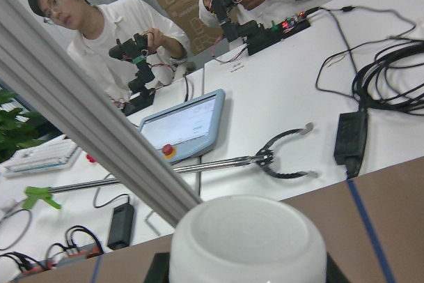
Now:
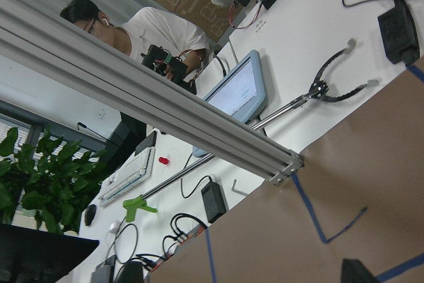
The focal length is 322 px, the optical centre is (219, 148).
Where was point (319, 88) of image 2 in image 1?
[265, 157]
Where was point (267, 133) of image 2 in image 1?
[202, 178]
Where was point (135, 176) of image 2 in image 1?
[53, 161]
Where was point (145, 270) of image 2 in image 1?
[17, 270]
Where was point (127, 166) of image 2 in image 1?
[51, 146]
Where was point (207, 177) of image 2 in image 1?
[126, 195]
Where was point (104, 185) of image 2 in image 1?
[17, 155]
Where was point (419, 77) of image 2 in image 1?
[354, 194]
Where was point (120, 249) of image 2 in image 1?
[3, 232]
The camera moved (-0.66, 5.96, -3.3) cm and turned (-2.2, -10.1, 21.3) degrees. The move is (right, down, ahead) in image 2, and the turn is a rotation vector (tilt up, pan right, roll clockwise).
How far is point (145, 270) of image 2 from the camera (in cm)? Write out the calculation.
In image 1: (17, 270)
Lens distortion: small
Corrected for the turn = (17, 270) rotated by (2.2, 10.1, -21.3) degrees = (139, 297)
Parallax in y = 297 - 270 = 27 px
Pixels from centre = 297 - 148 = 149 px
Depth = (focal length · move down - pixels from centre · move ahead) / parallax = (322 · 5.96 - 149 · (-3.3)) / 27 = (1919.12 - (-491.7)) / 27 = 2410.82 / 27 = 89.3 cm
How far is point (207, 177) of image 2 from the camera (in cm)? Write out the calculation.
In image 1: (126, 195)
Lens distortion: small
Corrected for the turn = (126, 195) rotated by (2.2, 10.1, -21.3) degrees = (204, 201)
Parallax in y = 201 - 177 = 24 px
Pixels from centre = 201 - 148 = 53 px
Depth = (focal length · move down - pixels from centre · move ahead) / parallax = (322 · 5.96 - 53 · (-3.3)) / 24 = (1919.12 - (-174.9)) / 24 = 2094.02 / 24 = 87.3 cm
